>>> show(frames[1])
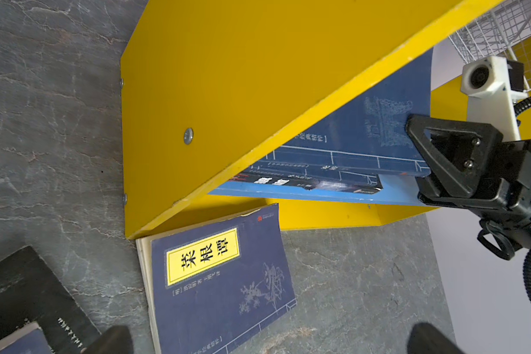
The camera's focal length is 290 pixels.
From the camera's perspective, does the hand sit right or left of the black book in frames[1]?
right
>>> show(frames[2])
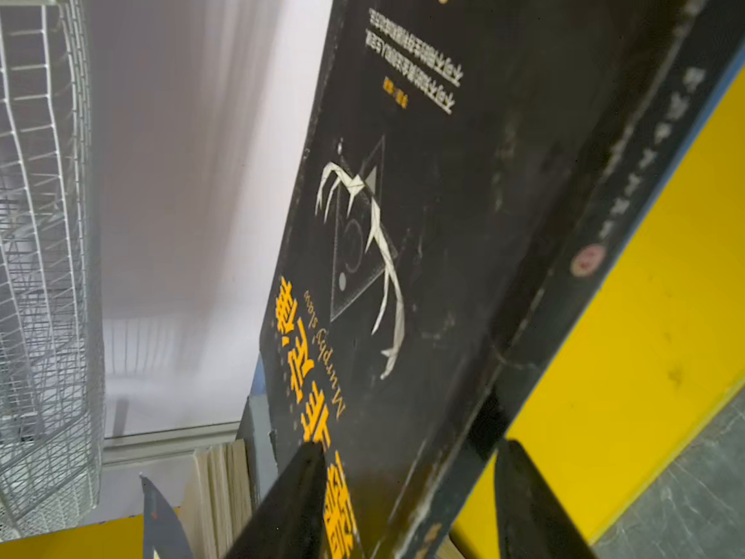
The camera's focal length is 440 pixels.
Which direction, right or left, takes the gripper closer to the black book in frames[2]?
right
